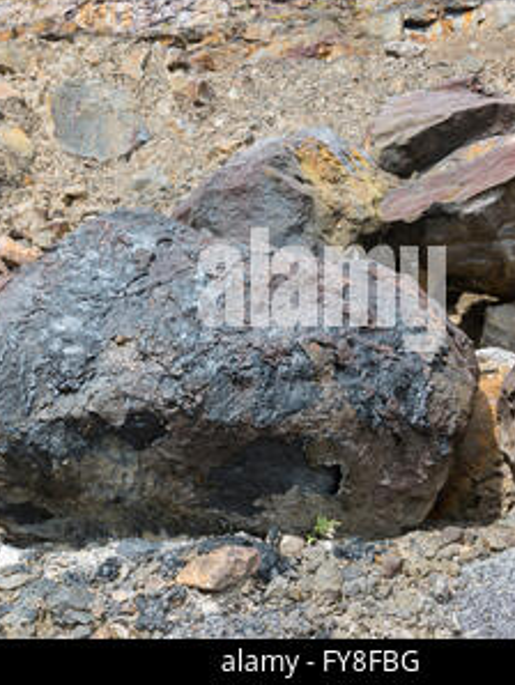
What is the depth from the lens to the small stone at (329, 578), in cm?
314.6
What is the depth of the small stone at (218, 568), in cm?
309.8
